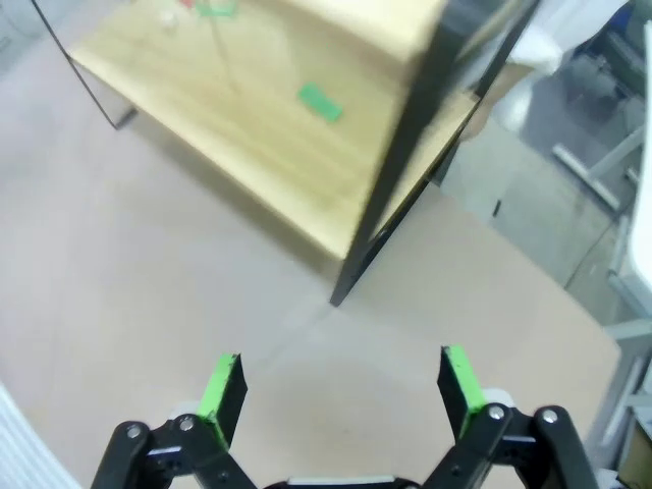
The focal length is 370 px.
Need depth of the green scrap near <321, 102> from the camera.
roughly 292 mm
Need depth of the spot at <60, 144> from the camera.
roughly 449 mm
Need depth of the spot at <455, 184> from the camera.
roughly 1333 mm
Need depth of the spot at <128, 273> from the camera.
roughly 404 mm
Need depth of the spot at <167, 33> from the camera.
roughly 312 mm
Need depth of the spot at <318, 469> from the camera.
roughly 357 mm
